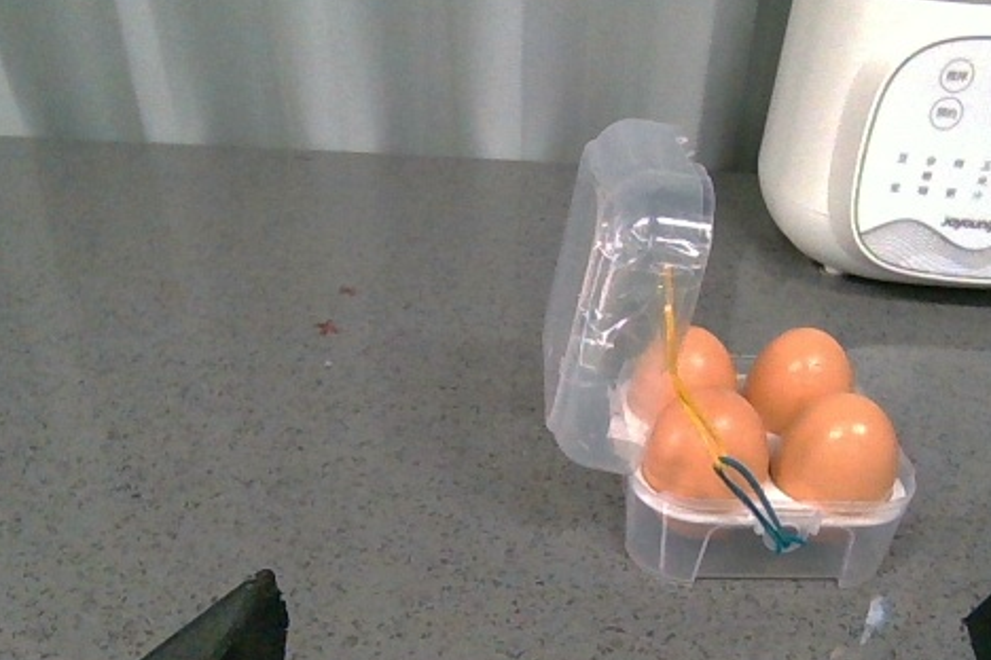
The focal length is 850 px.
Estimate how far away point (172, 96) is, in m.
0.715
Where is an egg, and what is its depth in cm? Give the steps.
Pixel: (839, 453)
Edges: (780, 449), (898, 449)
Span in pixels = 898 - 780 = 118 px
Real span ≈ 3.9 cm
Distance = focal length × real span / span in pixels = 850 × 3.9 / 118 = 28.1 cm
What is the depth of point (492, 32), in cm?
68.2
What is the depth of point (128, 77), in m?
0.706
